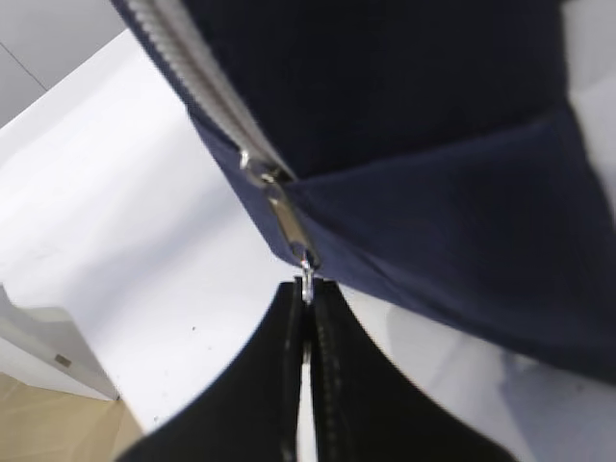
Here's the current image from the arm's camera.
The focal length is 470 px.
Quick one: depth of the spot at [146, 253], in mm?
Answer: about 267 millimeters
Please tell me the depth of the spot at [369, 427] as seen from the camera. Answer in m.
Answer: about 0.062 meters
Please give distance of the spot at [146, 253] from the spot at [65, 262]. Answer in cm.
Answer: about 7.2 centimeters
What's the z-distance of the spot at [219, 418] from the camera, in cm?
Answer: about 6.5 centimeters
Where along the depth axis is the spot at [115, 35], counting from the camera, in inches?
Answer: about 41.2 inches
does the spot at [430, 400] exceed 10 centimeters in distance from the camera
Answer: no
